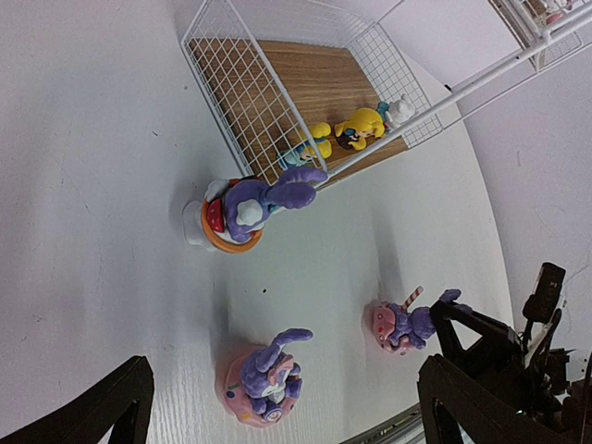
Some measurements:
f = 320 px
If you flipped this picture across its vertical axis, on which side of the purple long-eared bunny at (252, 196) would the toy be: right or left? left
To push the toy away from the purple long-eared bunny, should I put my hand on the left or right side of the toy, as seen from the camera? left
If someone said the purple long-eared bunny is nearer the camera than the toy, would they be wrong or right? right
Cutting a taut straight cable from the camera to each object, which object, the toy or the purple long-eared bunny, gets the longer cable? the toy
